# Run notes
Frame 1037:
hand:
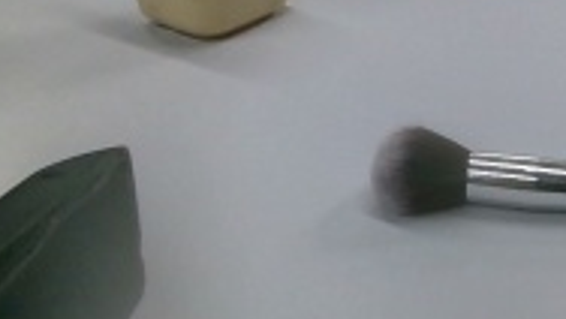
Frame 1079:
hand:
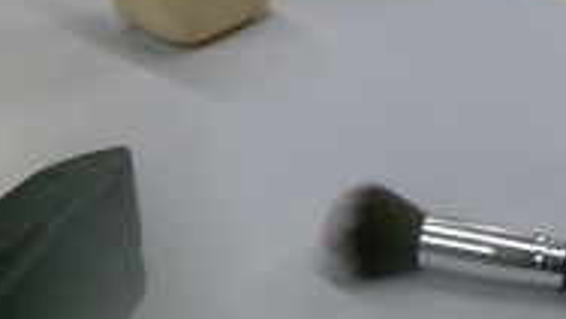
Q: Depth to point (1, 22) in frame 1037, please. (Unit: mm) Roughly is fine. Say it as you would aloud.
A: Four hundred ninety-six millimetres.
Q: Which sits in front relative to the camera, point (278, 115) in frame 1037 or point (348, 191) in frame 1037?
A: Point (348, 191) in frame 1037.
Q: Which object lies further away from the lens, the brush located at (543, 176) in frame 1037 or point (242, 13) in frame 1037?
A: Point (242, 13) in frame 1037.
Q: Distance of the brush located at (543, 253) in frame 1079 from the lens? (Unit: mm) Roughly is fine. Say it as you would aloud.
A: Two hundred fifteen millimetres.
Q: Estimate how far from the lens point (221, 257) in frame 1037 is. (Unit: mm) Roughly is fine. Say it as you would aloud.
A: Two hundred forty-five millimetres.
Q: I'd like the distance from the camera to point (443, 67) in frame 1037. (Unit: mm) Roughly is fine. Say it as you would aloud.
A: Three hundred forty-eight millimetres.
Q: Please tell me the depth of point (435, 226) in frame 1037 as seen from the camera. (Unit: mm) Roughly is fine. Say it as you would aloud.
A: Two hundred thirty-nine millimetres.
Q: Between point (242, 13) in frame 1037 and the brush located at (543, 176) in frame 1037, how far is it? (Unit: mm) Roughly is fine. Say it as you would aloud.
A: Two hundred forty-five millimetres.
